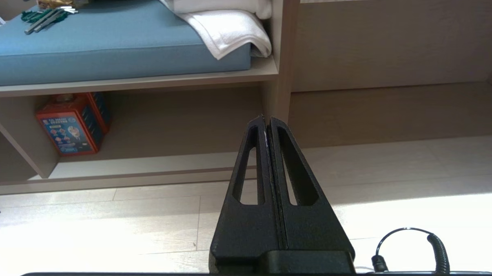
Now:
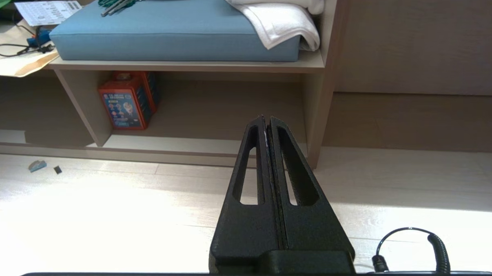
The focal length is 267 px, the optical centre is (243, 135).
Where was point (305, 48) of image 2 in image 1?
[257, 55]
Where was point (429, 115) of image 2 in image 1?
[383, 108]
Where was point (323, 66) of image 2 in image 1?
[277, 73]
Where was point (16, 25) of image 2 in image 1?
out of view
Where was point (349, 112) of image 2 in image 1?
[309, 112]
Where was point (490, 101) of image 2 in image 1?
[434, 89]
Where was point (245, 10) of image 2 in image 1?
[190, 19]
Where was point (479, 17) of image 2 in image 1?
[416, 13]
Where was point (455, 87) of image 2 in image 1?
[403, 78]
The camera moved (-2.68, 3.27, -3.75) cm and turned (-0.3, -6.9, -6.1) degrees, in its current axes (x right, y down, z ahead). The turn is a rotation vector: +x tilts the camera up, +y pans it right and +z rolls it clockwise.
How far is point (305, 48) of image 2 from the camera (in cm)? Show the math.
Match in image 1: (257, 55)
Lens distortion: small
Corrected for the turn = (257, 55) rotated by (0.3, 6.9, 6.1) degrees = (298, 56)
Disparity in y = 56 - 48 = 8 px, too small to triangulate
Estimated depth ~ 74.0 cm
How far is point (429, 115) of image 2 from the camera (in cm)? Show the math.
Match in image 1: (383, 108)
Lens distortion: small
Corrected for the turn = (383, 108) rotated by (0.3, 6.9, 6.1) degrees = (429, 122)
Disparity in y = 122 - 115 = 7 px, too small to triangulate
Estimated depth ~ 117.3 cm
